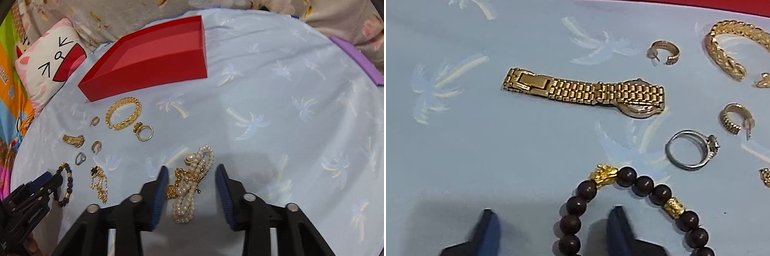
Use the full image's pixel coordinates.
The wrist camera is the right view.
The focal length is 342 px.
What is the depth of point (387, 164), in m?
0.144
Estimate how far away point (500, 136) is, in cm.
15.4
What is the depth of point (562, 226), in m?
0.123
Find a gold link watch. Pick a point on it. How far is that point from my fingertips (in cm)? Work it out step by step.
Where the fingertips would meet: at (550, 218), depth ≈ 13.1 cm
Gold link watch: at (583, 92), depth ≈ 16.6 cm
Forward = object depth - fingertip depth = 16.6 - 13.1 = 3.5 cm
Right of the fingertips ≈ 1.6 cm
Down from the fingertips ≈ -5.3 cm
Total distance = sqrt(forward^2 + right^2 + down^2) = sqrt(3.5^2 + 1.6^2 + (-5.3)^2) = 6.5 cm
